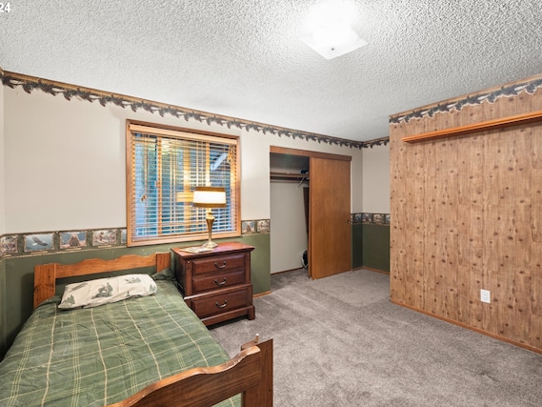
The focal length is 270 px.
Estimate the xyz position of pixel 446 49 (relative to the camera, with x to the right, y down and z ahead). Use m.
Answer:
(1.23, -1.09, 1.86)

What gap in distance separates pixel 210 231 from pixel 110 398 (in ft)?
6.35

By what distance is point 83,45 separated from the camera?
72.3 inches

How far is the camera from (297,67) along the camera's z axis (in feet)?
6.93

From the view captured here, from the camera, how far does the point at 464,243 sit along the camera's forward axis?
2.74 m

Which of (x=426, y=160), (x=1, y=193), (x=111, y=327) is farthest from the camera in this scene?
(x=426, y=160)

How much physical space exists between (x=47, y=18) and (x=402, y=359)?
3404mm

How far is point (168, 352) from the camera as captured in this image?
150cm

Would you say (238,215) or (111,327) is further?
(238,215)

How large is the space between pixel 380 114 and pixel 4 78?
3.78m

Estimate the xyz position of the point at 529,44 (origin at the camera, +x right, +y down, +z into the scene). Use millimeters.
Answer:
(1746, -1077, 1789)

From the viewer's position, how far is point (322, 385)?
188cm

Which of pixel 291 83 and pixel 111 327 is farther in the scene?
pixel 291 83

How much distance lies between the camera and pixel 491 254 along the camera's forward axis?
256 cm

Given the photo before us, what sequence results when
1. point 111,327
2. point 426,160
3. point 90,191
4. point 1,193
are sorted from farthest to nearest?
point 426,160 > point 90,191 > point 1,193 > point 111,327

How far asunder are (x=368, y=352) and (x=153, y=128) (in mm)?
3047

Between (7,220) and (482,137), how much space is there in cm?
436

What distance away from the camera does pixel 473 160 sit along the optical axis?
8.72ft

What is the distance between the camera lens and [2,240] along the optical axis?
2.17 meters

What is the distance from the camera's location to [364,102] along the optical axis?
2930mm

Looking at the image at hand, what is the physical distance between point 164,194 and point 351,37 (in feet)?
7.77

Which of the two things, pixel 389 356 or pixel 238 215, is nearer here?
pixel 389 356

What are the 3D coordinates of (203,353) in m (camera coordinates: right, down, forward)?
(-0.38, 0.84, 1.49)
